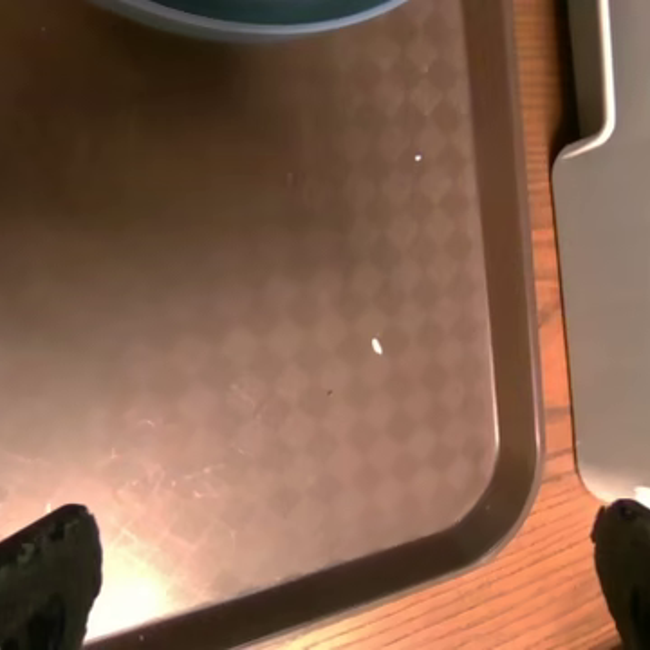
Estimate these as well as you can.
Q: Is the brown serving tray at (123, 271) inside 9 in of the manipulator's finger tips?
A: yes
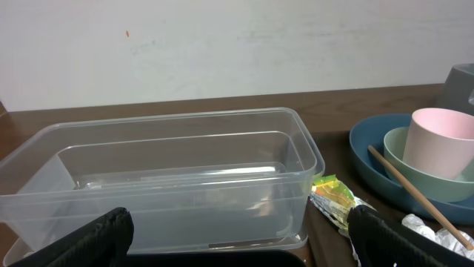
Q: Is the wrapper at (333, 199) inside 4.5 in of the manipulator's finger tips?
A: no
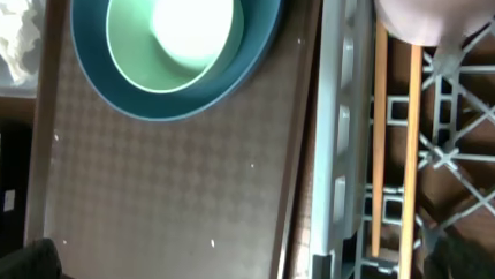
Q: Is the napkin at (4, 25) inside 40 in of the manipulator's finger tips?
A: yes
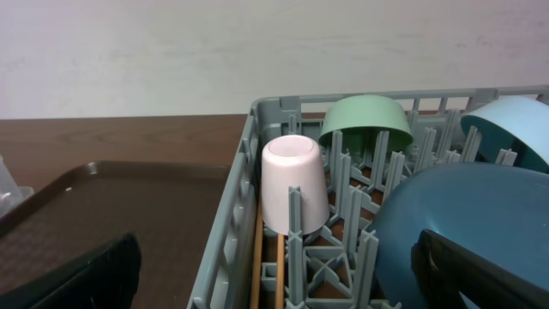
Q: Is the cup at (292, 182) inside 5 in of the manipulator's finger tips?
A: no
